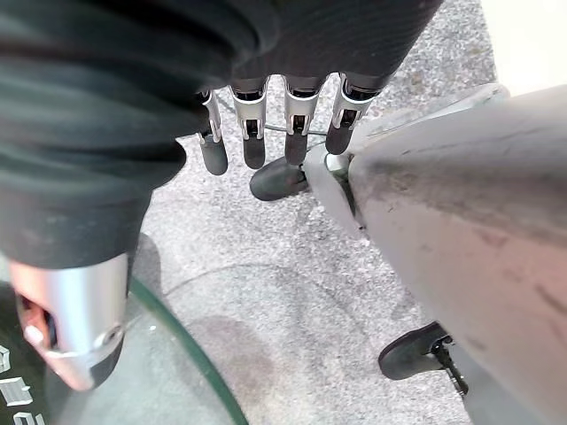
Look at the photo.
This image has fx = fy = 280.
1. Which is at less depth: the spot at (283, 408) or the spot at (455, 309)?
spot at (455, 309)
2. Tell me if the spot at (261, 345) is beyond 90 centimetres from the camera.
no
3. Depth to the spot at (452, 154), please. I need it in centimeters. Digits only.
9.4
4. Report the depth value at the spot at (309, 50). I need it in centimeters. Digits only.
6.7
5. How far would I have to move to get from the spot at (452, 154) to the spot at (163, 227) in a straight line? I need it in centimeters. Digits only.
58.0
6. In this picture, how far from the camera is the spot at (163, 227)? I need it in centimeters. Digits only.
59.8
